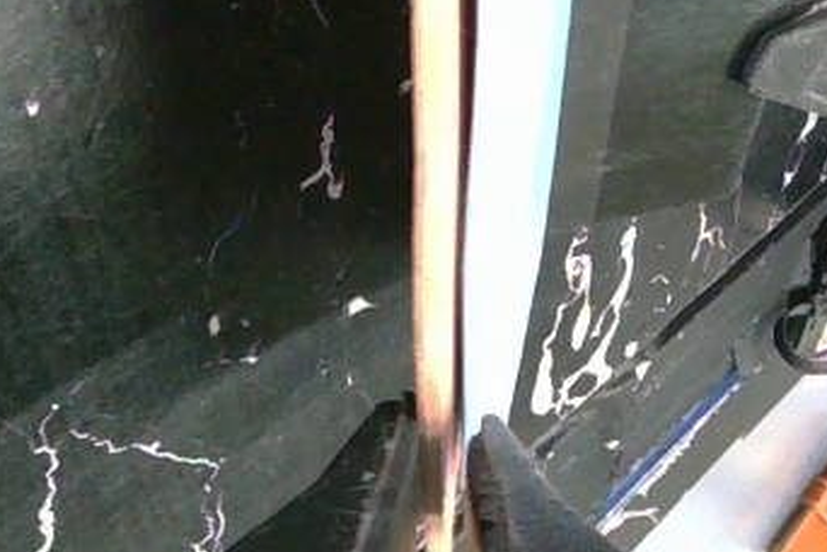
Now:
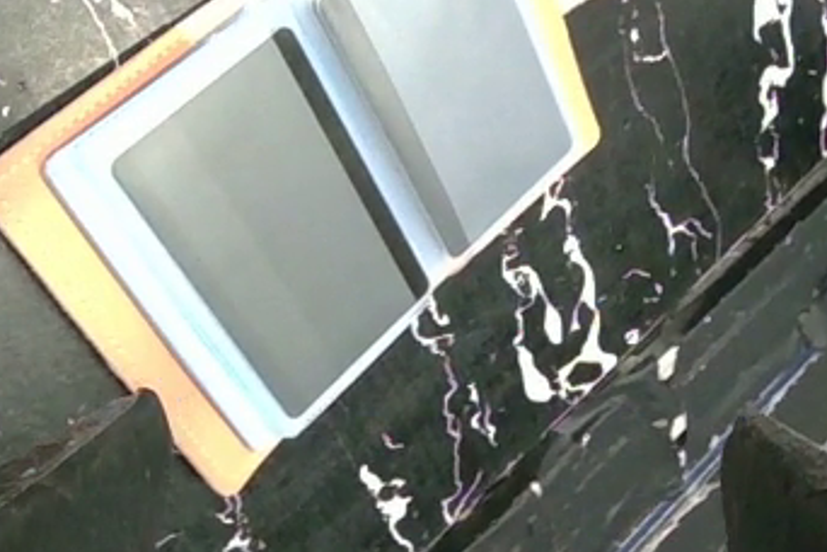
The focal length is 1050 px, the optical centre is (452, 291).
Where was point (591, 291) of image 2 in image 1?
[622, 293]
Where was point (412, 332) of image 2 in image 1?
hidden
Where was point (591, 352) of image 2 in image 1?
[596, 362]
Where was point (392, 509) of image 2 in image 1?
hidden
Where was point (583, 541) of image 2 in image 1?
out of view
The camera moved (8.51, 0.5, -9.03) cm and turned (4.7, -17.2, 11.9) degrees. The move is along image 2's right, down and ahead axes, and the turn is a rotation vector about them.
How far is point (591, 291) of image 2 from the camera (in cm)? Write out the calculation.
Same point in image 1: (622, 293)
Lens distortion: small
Without the rotation = (622, 293) rotated by (-4.7, 17.2, -11.9) degrees = (977, 310)
Disparity in x = 977 - 591 = 386 px
Pixels from centre = 977 - 452 = 525 px
Depth = (focal length * move right - pixels from centre * move ahead) / disparity = (1050 * 8.51 - 525 * (-9.03)) / 386 = (8935.5 - (-4740.75)) / 386 = 13676.25 / 386 = 35.4 cm
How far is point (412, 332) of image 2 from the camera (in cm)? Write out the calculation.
Same point in image 1: hidden, so can't triangulate
Depth by eye ~ 30.8 cm
